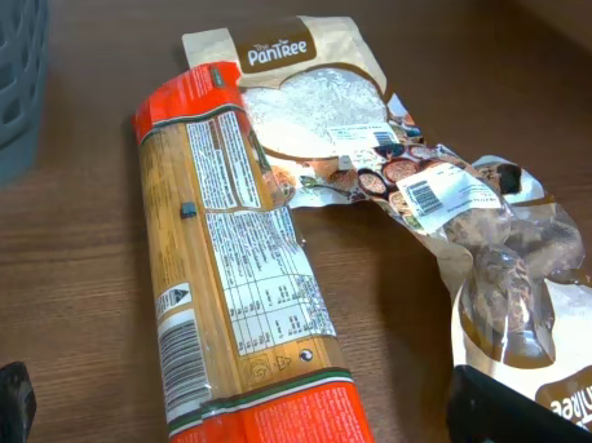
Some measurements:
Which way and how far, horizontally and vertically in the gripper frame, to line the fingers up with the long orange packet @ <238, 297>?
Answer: left 0.001 m, down 0.037 m
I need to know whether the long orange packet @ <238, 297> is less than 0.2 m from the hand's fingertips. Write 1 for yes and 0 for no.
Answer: 1
